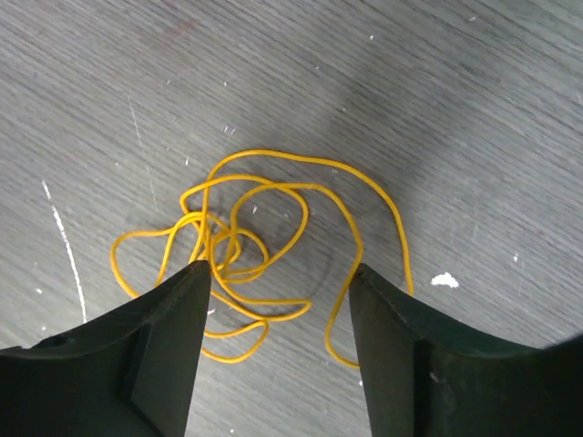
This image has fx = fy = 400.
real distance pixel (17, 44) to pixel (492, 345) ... 20.1 cm
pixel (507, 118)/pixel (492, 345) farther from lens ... Pixel (507, 118)
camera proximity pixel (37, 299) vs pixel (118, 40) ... Pixel (118, 40)
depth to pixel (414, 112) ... 14.3 cm
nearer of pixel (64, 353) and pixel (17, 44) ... Pixel (64, 353)
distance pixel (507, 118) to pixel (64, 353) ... 14.7 cm
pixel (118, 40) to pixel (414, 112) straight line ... 11.8 cm
